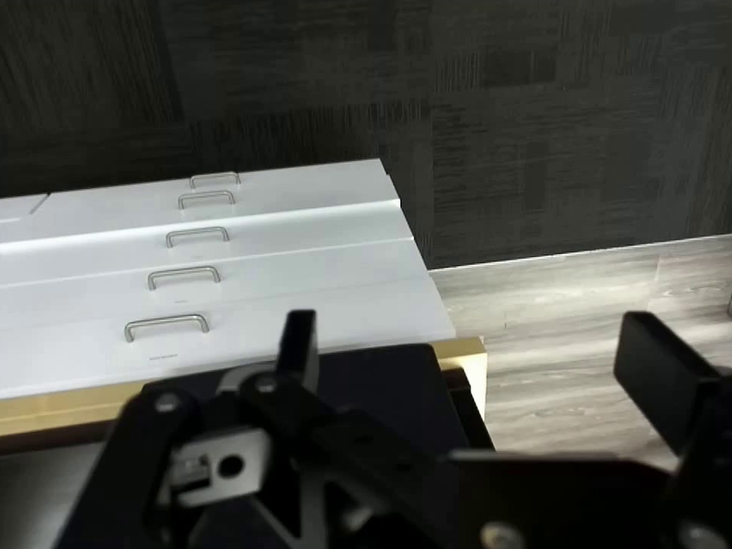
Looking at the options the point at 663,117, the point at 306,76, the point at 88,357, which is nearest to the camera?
the point at 88,357

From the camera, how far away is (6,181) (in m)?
1.414

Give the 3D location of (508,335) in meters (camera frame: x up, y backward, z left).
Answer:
(-0.204, -1.885, -0.481)

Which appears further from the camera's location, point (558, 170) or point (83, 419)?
point (558, 170)

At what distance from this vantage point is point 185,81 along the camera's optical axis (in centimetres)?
134.6

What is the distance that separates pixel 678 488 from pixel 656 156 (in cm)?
176.6

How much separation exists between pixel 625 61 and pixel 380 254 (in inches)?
38.42

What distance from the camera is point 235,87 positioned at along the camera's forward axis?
136.6cm

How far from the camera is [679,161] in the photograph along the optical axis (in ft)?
5.356

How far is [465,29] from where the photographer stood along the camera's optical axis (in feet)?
4.481

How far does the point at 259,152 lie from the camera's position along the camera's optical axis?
4.773ft

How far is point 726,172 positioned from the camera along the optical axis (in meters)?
1.672

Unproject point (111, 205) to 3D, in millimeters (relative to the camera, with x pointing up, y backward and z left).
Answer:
(152, -1227, 558)

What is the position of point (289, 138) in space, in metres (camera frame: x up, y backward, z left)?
(0.352, -1.446, 0.198)

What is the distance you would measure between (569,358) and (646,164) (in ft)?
2.362

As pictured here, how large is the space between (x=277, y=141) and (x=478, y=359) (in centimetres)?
94.2

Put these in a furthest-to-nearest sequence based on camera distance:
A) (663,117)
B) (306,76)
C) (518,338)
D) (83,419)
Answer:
(518,338) → (663,117) → (306,76) → (83,419)

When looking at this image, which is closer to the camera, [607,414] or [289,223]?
[289,223]

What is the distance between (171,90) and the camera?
1.353m

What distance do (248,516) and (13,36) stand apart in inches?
50.85

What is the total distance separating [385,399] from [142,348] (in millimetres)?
380

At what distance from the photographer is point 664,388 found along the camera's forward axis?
13.7 cm

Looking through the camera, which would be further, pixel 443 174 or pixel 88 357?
pixel 443 174
